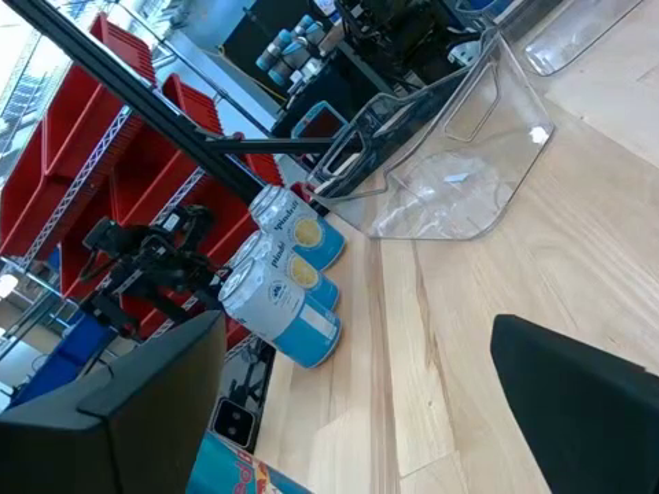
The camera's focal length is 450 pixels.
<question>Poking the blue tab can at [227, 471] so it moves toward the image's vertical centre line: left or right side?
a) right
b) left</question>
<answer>b)</answer>
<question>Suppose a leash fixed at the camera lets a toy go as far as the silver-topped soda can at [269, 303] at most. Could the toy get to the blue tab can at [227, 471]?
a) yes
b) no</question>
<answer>a)</answer>
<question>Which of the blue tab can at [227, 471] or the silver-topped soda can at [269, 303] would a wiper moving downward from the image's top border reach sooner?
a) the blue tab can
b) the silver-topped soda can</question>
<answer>b)</answer>
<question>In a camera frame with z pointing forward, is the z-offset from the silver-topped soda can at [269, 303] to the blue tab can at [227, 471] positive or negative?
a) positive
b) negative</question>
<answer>b)</answer>
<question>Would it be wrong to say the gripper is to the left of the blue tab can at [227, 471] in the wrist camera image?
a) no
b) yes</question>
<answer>b)</answer>
